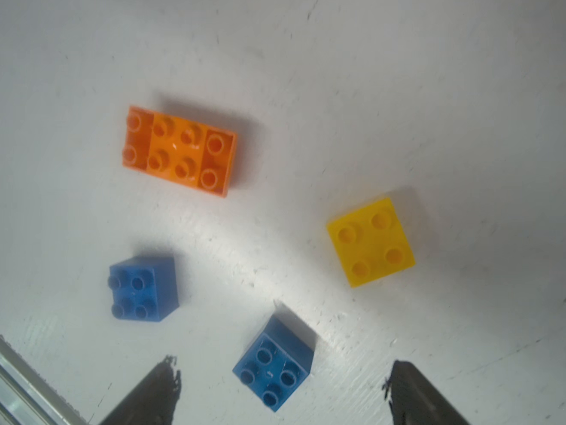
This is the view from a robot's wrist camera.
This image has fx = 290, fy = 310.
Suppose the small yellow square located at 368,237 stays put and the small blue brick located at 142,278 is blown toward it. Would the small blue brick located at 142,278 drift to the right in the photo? Yes
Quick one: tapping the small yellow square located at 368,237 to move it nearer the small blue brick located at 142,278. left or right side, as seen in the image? Right
